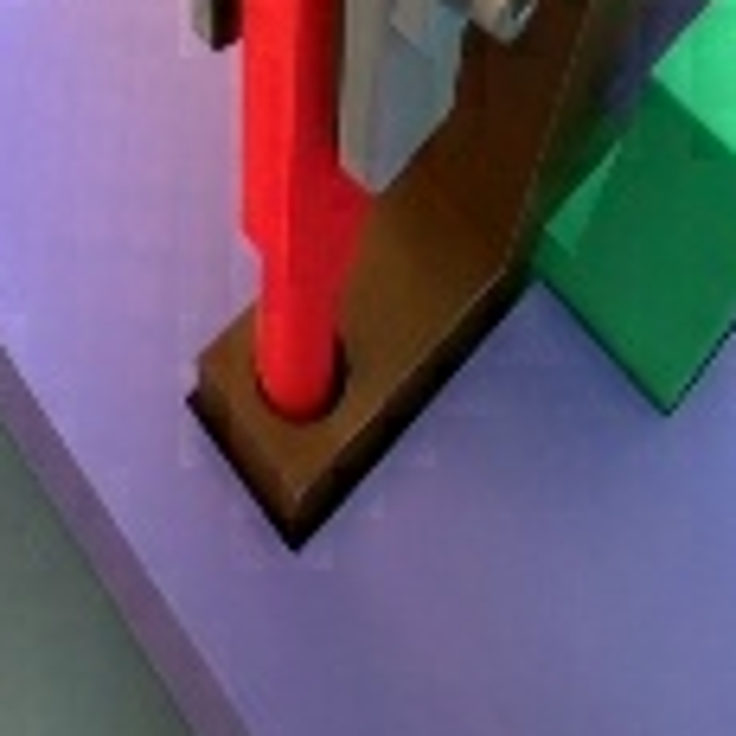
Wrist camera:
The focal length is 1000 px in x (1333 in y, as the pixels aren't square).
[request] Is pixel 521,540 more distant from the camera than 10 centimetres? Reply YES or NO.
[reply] YES
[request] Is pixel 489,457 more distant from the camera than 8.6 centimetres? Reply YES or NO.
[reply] YES
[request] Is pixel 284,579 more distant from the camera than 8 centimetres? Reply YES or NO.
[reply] YES
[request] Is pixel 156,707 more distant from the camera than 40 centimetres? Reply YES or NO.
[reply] NO
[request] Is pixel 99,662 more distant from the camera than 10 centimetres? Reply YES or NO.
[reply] YES
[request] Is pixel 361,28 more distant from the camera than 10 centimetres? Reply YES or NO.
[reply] YES
